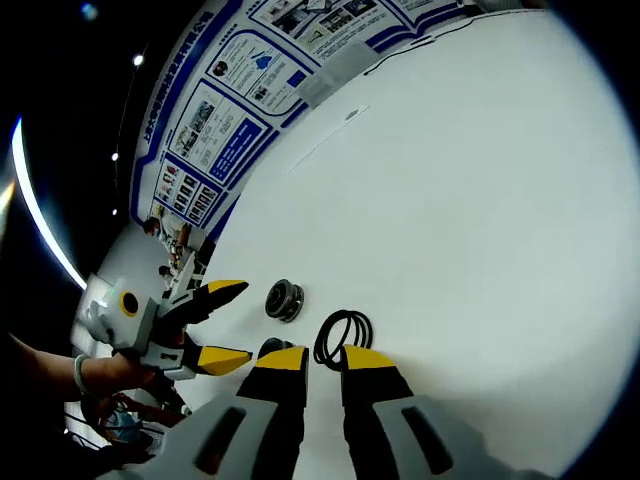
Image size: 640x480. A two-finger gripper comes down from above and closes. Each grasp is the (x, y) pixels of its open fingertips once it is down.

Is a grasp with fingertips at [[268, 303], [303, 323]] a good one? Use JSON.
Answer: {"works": true}

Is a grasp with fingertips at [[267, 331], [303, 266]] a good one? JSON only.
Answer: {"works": true}

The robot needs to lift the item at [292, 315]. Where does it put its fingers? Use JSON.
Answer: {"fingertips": [[276, 330], [300, 275]]}

